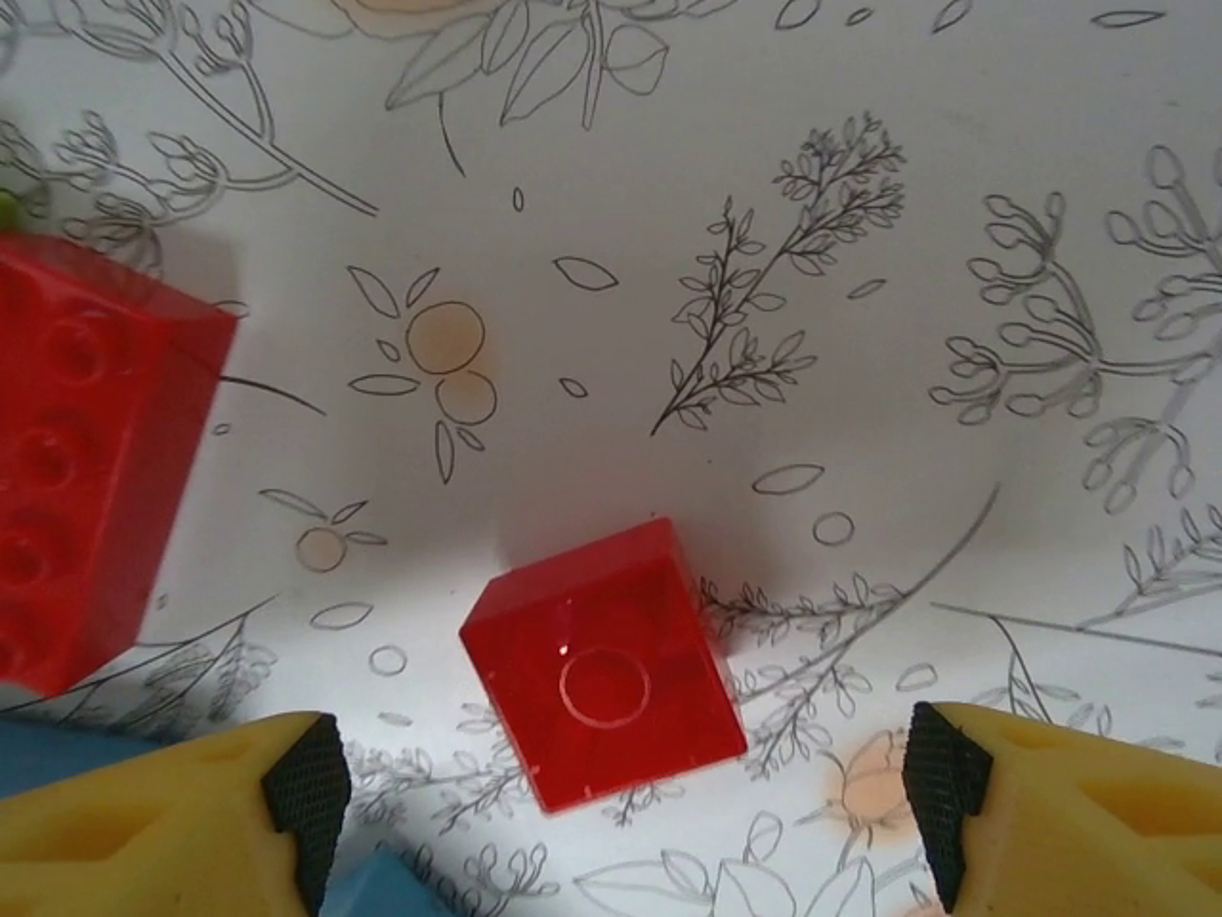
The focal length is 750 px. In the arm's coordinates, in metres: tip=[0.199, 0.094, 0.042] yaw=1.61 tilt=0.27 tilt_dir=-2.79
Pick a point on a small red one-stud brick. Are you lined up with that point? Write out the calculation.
Small red one-stud brick: pixel (602, 663)
Spot straight below the gripper: (631, 698)
Error right in the image ≈ -0.004 m
Error up in the image ≈ 0.005 m
Image right, in the arm's axes = (cos(yaw), sin(yaw)) = (cos(1.61), sin(1.61)) = (-0.039, 0.999)
Image up, in the arm's axes = (-sin(yaw), cos(yaw)) = (-0.999, -0.039)
Move = error right × image right + error up × image up = -0.004 × (-0.039, 0.999) + 0.005 × (-0.999, -0.039) = (-0.005, -0.004) m
Target = tip + move = (0.199, 0.094) + (-0.005, -0.004) = (0.194, 0.090) m
Distance to move = √((-0.005)² + (-0.004)²) = 0.006 m
Lined up (within 0.02 m)? 0.006 < 0.02, so yes
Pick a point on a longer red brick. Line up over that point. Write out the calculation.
Longer red brick: pixel (86, 488)
Spot straight below the gripper: (631, 698)
Error right in the image ≈ -0.078 m
Error up in the image ≈ 0.029 m
Image right, in the arm's axes = (cos(yaw), sin(yaw)) = (cos(1.61), sin(1.61)) = (-0.039, 0.999)
Image up, in the arm's axes = (-sin(yaw), cos(yaw)) = (-0.999, -0.039)
Move = error right × image right + error up × image up = -0.078 × (-0.039, 0.999) + 0.029 × (-0.999, -0.039) = (-0.026, -0.079) m
Target = tip + move = (0.199, 0.094) + (-0.026, -0.079) = (0.173, 0.015) m
Distance to move = √((-0.026)² + (-0.079)²) = 0.083 m
Lined up before the move (within 0.02 m)? 0.083 ≥ 0.02, so no
